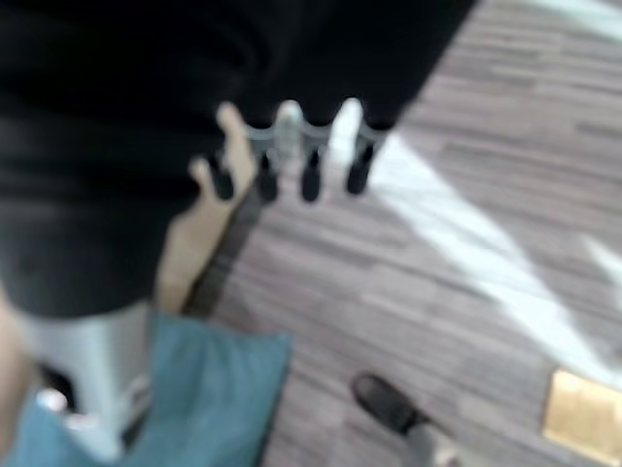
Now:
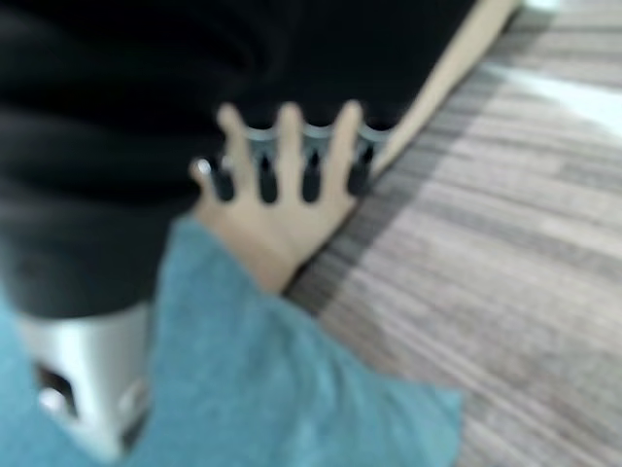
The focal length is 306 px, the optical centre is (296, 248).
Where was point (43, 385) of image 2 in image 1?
on the gripper
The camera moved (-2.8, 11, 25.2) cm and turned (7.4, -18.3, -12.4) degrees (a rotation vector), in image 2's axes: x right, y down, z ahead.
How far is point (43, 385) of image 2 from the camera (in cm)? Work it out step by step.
Same point in image 1: it moves with the camera, so can't triangulate
Estimated depth: about 7.1 cm
